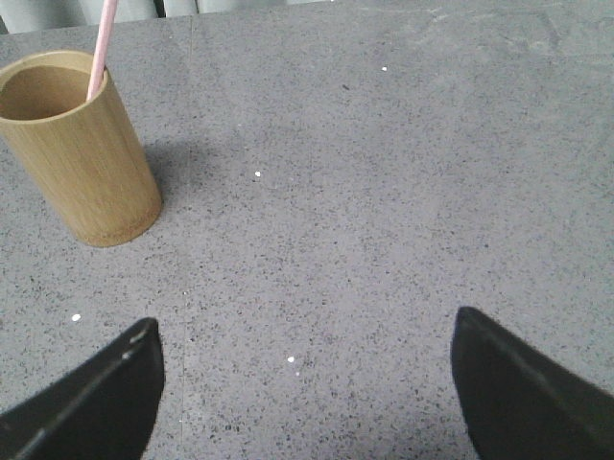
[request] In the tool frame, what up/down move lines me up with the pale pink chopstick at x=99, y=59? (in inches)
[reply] Shift 2.3 in up.
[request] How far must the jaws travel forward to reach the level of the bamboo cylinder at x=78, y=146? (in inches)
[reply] The bamboo cylinder at x=78, y=146 is 7.9 in ahead.
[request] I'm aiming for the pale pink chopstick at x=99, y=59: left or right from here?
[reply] I'm going with left.
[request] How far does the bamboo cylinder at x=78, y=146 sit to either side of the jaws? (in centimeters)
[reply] Best guess: 14.8 cm to the left.
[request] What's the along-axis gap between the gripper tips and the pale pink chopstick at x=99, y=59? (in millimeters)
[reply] Still 226 mm.
